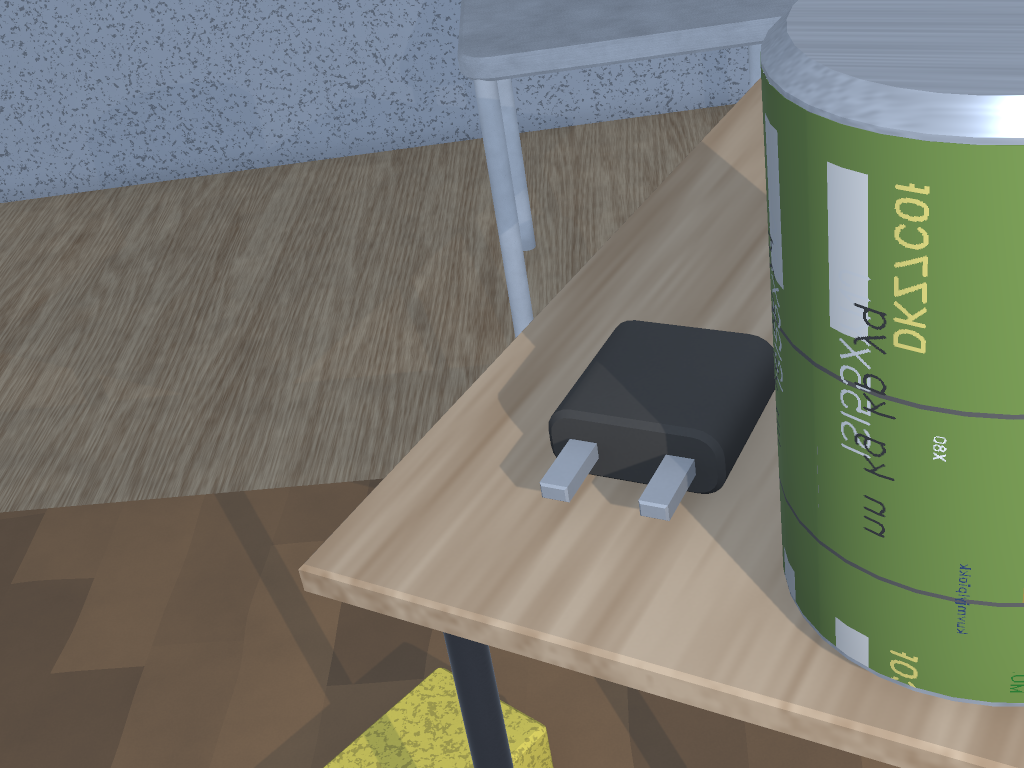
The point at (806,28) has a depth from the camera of 20.7 cm.
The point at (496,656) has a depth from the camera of 59.9 cm.
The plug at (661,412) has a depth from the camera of 29.2 cm.
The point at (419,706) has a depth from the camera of 53.5 cm.
